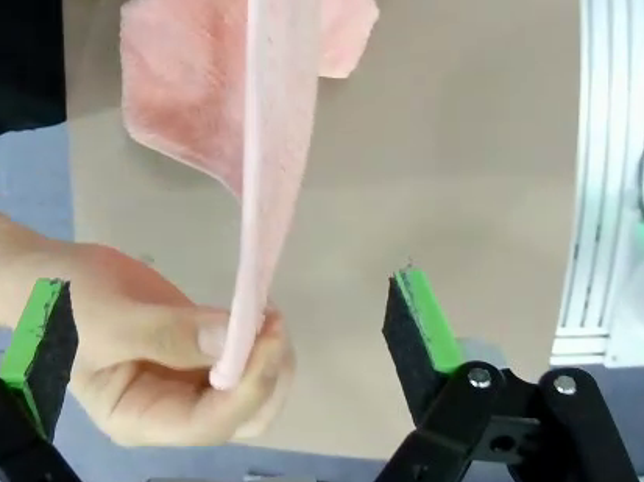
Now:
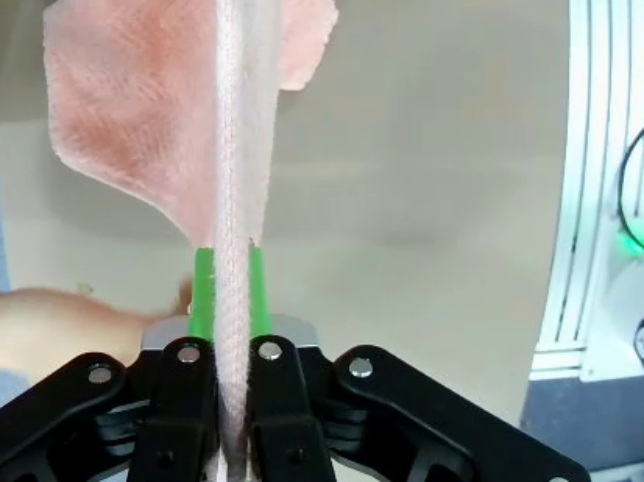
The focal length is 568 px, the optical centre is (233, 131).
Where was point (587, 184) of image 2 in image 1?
[609, 175]
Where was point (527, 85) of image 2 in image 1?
[547, 76]
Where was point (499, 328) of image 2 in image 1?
[523, 302]
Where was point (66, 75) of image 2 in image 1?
[139, 61]
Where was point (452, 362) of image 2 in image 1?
[480, 334]
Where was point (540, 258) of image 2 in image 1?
[560, 236]
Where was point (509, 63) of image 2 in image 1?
[530, 57]
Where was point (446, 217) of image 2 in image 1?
[474, 196]
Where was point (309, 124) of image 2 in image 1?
[352, 109]
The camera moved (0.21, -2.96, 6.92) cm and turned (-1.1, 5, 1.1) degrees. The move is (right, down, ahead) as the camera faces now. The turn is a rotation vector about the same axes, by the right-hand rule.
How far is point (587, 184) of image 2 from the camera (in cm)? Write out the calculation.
In image 1: (609, 175)
Lens distortion: too large to triangulate
Estimated depth ≈ 61.0 cm
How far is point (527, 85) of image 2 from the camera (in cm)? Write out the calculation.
In image 1: (547, 76)
Lens distortion: too large to triangulate
Estimated depth ≈ 48.0 cm
